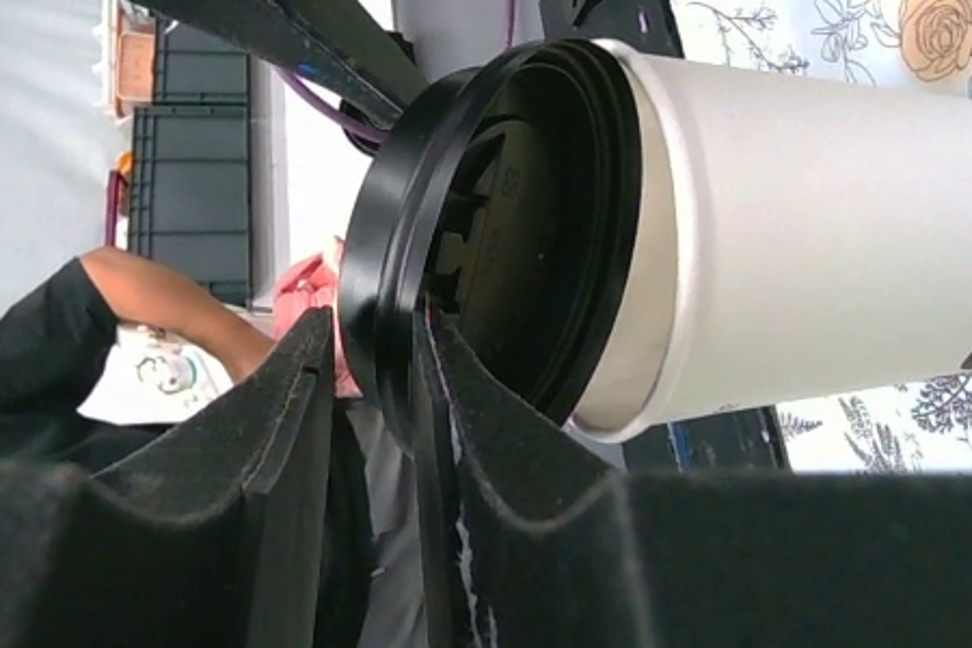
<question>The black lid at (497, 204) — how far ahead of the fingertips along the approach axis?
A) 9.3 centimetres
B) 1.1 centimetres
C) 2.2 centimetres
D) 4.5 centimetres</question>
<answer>C</answer>
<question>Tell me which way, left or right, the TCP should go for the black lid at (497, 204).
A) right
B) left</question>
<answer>A</answer>
